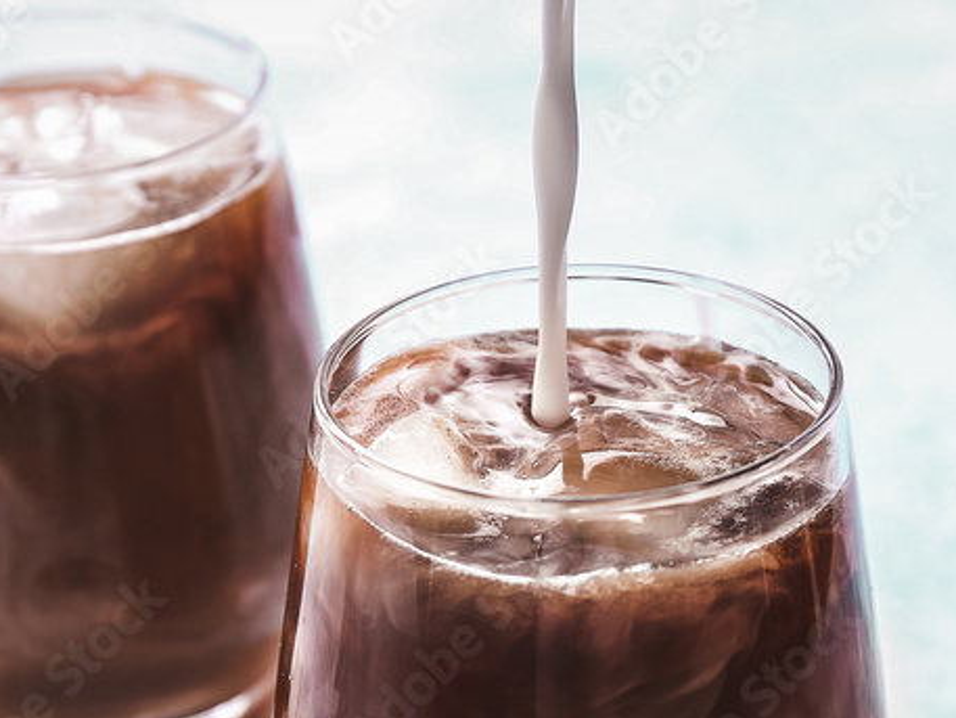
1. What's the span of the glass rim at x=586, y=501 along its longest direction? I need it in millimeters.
About 72mm.
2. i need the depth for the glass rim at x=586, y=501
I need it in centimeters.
About 43cm.
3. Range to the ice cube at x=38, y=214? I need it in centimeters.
About 54cm.
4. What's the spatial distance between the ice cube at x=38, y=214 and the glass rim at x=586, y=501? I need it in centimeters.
About 14cm.
